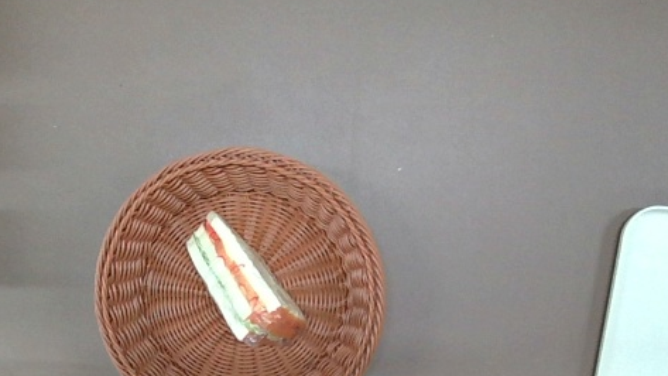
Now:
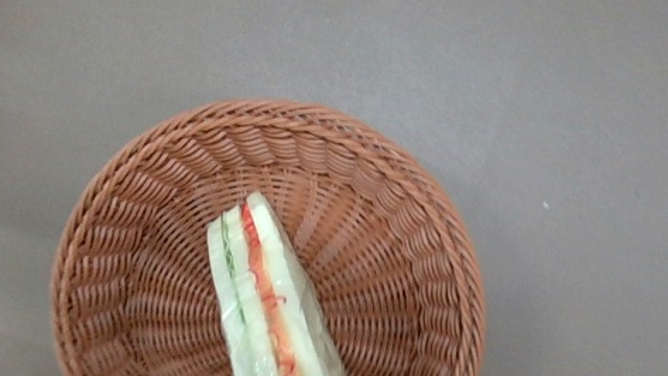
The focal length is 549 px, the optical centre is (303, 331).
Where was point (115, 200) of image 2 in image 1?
[123, 242]
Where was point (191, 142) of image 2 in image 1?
[162, 191]
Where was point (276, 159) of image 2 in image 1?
[218, 189]
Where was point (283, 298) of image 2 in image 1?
[242, 265]
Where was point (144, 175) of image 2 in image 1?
[138, 221]
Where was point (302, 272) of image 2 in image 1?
[255, 254]
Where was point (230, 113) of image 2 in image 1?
[181, 167]
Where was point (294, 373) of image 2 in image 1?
[259, 302]
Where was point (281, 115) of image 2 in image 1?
[211, 159]
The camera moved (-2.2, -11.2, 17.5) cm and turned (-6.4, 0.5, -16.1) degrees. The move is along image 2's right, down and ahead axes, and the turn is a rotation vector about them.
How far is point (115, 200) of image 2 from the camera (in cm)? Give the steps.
Same point in image 1: (123, 242)
Lens distortion: small
Corrected for the turn = (123, 242) rotated by (6.4, -0.5, 16.1) degrees = (154, 129)
Disparity in y = 129 - 200 = -71 px
Pixels from centre = 129 - 331 = -202 px
Depth = (focal length * move down - pixels from centre * move ahead) / disparity = (549 * (-11.2) - (-202) * 17.5) / (-71) = (-6148.8 - (-3535)) / (-71) = -2613.8 / (-71) = 36.8 cm
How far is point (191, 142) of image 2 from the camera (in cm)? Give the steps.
Same point in image 1: (162, 191)
Lens distortion: small
Corrected for the turn = (162, 191) rotated by (6.4, -0.5, 16.1) degrees = (206, 88)
Disparity in y = 88 - 142 = -54 px
Pixels from centre = 88 - 331 = -243 px
Depth = (focal length * move down - pixels from centre * move ahead) / disparity = (549 * (-11.2) - (-243) * 17.5) / (-54) = (-6148.8 - (-4252.5)) / (-54) = -1896.3 / (-54) = 35.1 cm
